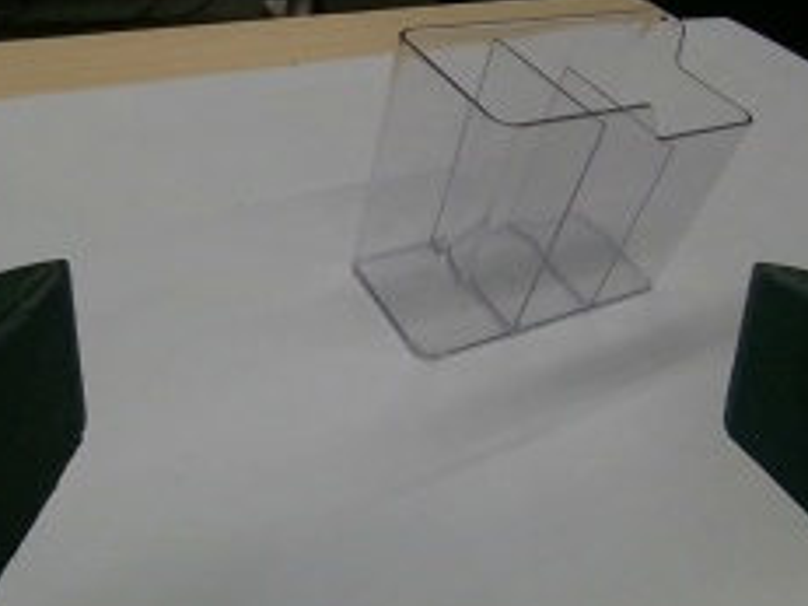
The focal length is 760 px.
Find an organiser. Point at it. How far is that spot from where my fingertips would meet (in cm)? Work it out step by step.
Where the fingertips would meet: at (421, 341), depth ≈ 11.4 cm
Organiser: at (561, 141), depth ≈ 22.8 cm
Forward = object depth − fingertip depth = 22.8 − 11.4 = 11.4 cm
Right of the fingertips ≈ 5.2 cm
Down from the fingertips ≈ -5.2 cm
Straight-line distance = √(forward² + right² + down²) = √(11.4² + 5.2² + (-5.2)²) = 13.6 cm
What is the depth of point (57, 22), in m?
1.715
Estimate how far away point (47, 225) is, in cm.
30.2
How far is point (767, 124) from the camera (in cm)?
48.0
